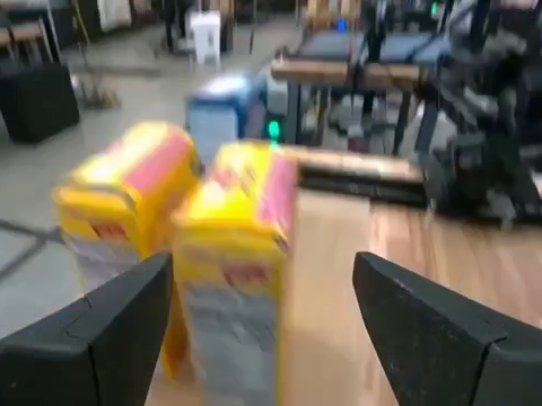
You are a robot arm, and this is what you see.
Please estimate how far the yellow box located at column 117, row 196 lies ahead of the gripper tips along its pointing axis.
A) 4.2 centimeters
B) 2.5 centimeters
C) 1.4 centimeters

A) 4.2 centimeters

Report the yellow box located at column 117, row 196's offset above or below the gripper's aim line in the end effector's frame. (Unit: centimeters)

Up by 0.9 centimeters.

The yellow box located at column 117, row 196 left of the gripper?
A) No
B) Yes

B) Yes

